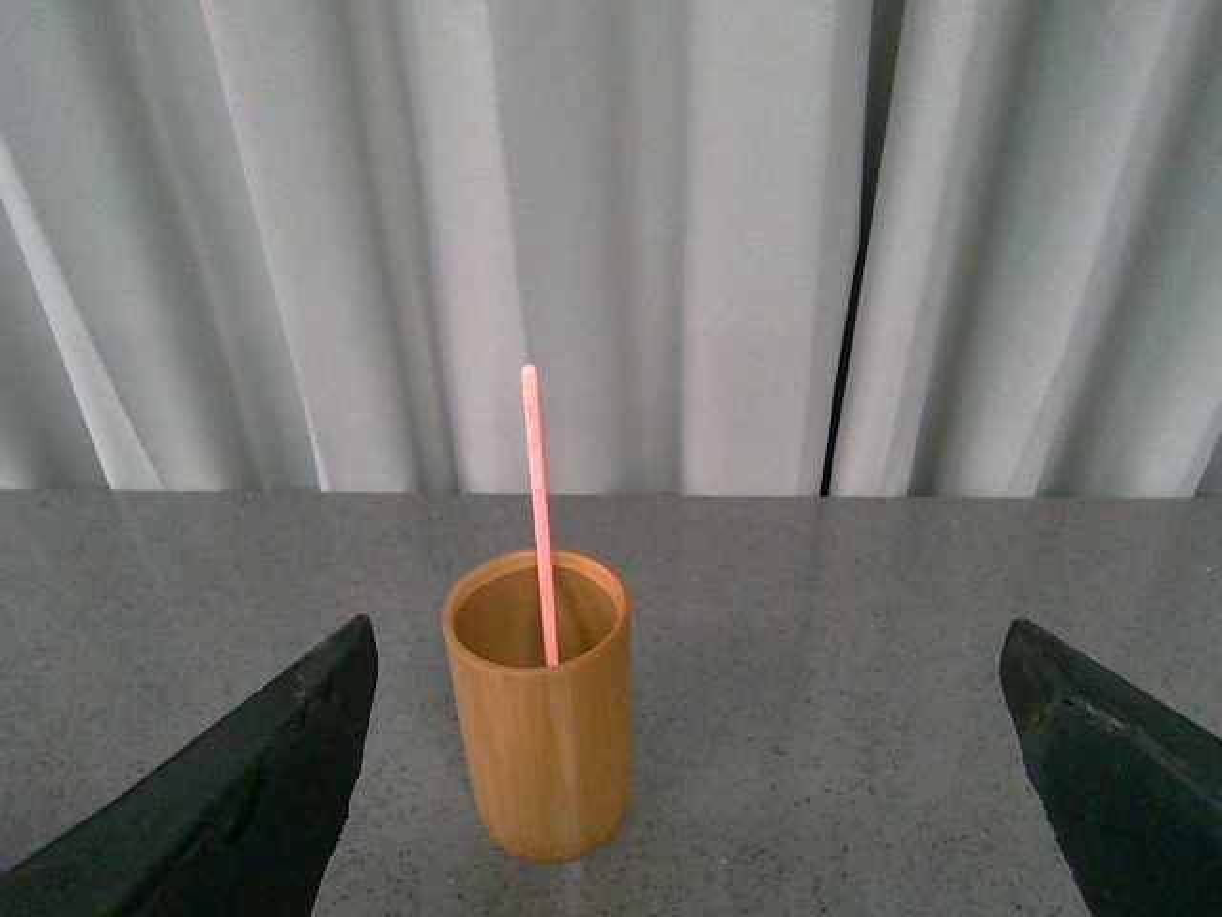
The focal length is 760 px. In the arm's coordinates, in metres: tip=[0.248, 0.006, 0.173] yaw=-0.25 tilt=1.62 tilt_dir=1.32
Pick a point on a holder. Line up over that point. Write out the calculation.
Holder: at (539, 717)
Where the gripper would land: below the image
Gap right in the image ≈ -0.043 m
Gap up in the image ≈ 0.149 m
Image right, in the arm's axes = (cos(yaw), sin(yaw)) = (cos(-0.25), sin(-0.25)) = (0.969, -0.247)
Image up, in the arm's axes = (-sin(yaw), cos(yaw)) = (0.247, 0.969)
Move = gap right × image right + gap up × image up = -0.043 × (0.969, -0.247) + 0.149 × (0.247, 0.969) = (-0.005, 0.155) m
Goal = tip + move = (0.248, 0.006) + (-0.005, 0.155) = (0.243, 0.161) m
Length of the move = √((-0.005)² + 0.155²) = 0.155 m
Already lined up (within 0.02 m)? 0.155 ≥ 0.02, so no
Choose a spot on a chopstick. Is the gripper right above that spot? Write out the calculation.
Chopstick: at (539, 505)
Where the gripper would land: below the image
Gap right in the image ≈ -0.047 m
Gap up in the image ≈ 0.223 m
Image right, in the arm's axes = (cos(yaw), sin(yaw)) = (cos(-0.25), sin(-0.25)) = (0.969, -0.247)
Image up, in the arm's axes = (-sin(yaw), cos(yaw)) = (0.247, 0.969)
Move = gap right × image right + gap up × image up = -0.047 × (0.969, -0.247) + 0.223 × (0.247, 0.969) = (0.010, 0.228) m
Goal = tip + move = (0.248, 0.006) + (0.010, 0.228) = (0.258, 0.234) m
Length of the move = √(0.010² + 0.228²) = 0.228 m
Lined up (within 0.02 m)? 0.228 ≥ 0.02, so no
